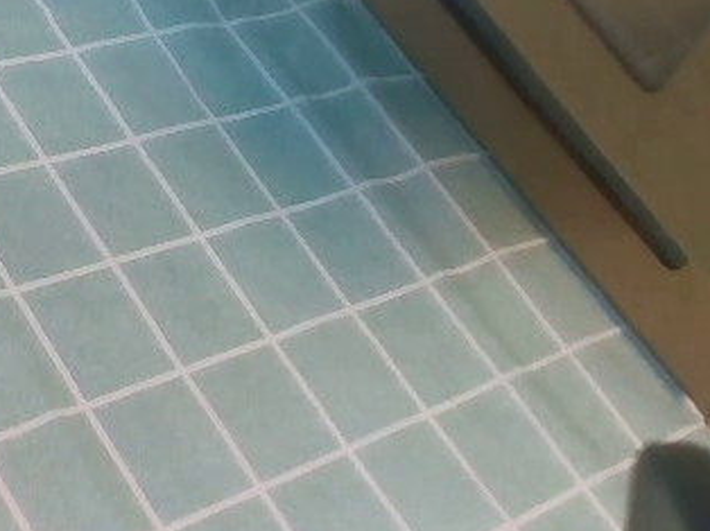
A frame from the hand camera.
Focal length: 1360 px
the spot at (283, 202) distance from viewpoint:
52.3cm
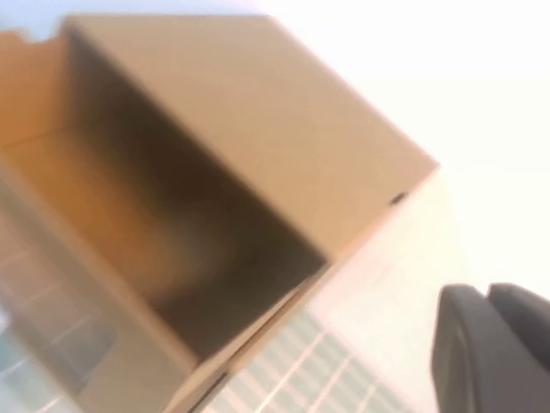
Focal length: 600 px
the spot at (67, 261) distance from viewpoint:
32.7cm
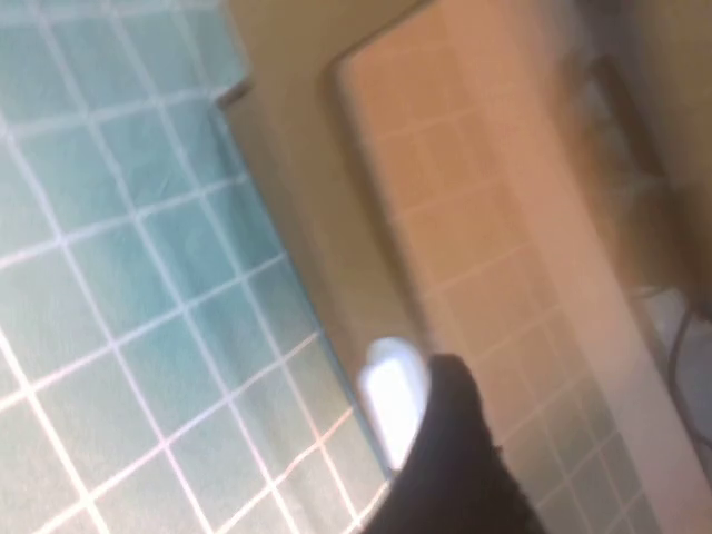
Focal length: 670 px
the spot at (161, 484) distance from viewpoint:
30.1cm
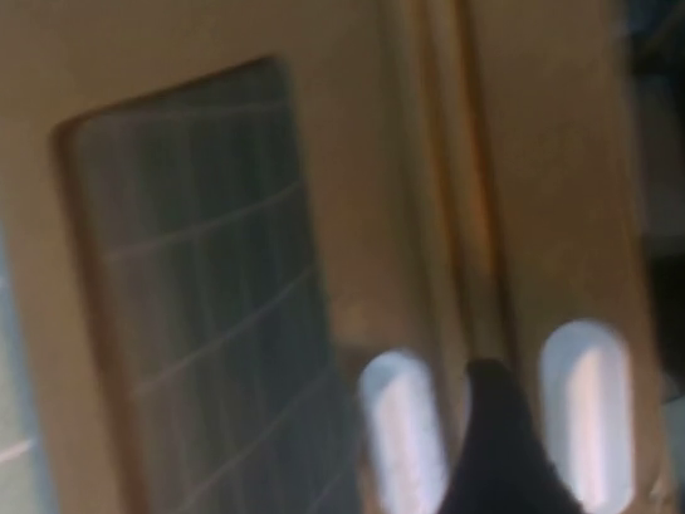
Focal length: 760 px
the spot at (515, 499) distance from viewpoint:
7.0cm
